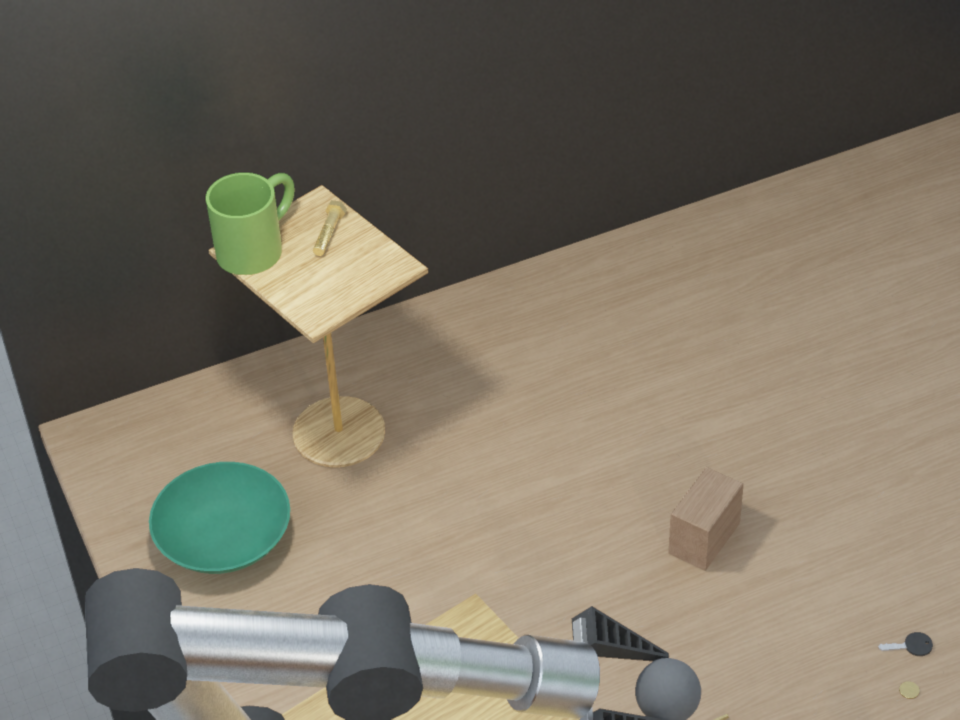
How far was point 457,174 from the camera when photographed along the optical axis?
2.279 metres

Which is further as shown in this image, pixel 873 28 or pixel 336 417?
pixel 873 28

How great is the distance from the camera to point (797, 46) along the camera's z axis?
2.376m

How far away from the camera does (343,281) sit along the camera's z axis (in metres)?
2.020

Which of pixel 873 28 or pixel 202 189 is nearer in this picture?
pixel 202 189

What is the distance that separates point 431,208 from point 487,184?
2.79 inches

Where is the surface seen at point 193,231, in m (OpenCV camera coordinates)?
(-0.307, -0.138, 2.168)

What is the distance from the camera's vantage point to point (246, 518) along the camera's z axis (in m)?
2.151

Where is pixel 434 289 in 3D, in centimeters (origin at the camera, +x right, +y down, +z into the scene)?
(-5.4, -8.3, 238.7)

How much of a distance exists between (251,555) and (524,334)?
0.433 metres

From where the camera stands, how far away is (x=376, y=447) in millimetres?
2212

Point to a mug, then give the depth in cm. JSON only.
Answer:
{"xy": [247, 221], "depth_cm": 198.0}

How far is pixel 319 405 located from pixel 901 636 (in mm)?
683

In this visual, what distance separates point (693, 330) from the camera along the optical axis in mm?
2329

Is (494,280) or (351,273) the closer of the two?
(351,273)

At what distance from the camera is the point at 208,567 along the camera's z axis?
82.72 inches

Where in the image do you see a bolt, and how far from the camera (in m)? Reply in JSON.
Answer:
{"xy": [329, 225], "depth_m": 2.057}

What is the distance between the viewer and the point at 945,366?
2.277 m

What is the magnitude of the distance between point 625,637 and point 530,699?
0.124m
